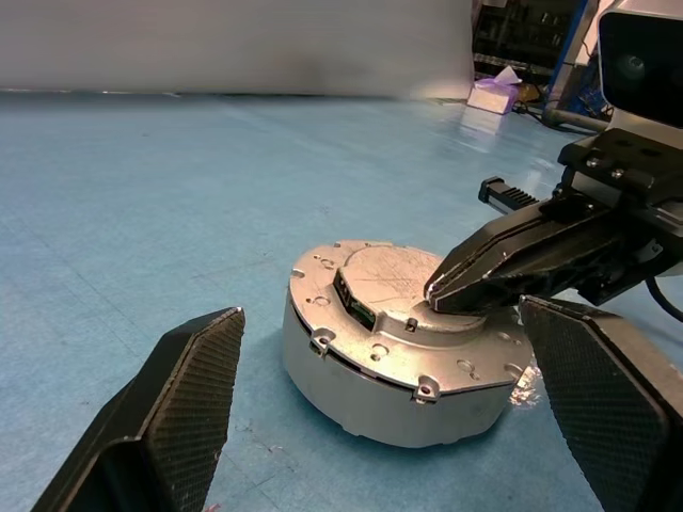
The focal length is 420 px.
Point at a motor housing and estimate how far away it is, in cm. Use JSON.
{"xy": [391, 401], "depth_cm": 12.6}
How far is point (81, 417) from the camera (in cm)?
13.4
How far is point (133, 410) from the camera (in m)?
0.06
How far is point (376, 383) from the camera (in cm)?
12.5
